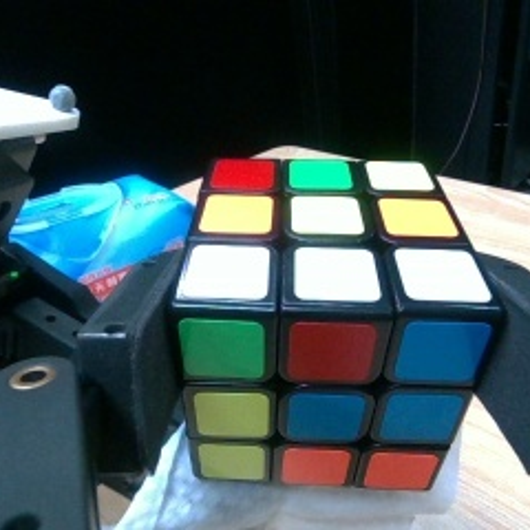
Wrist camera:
- gripper opening for the scrambled puzzle cube (centimetres): 4.8
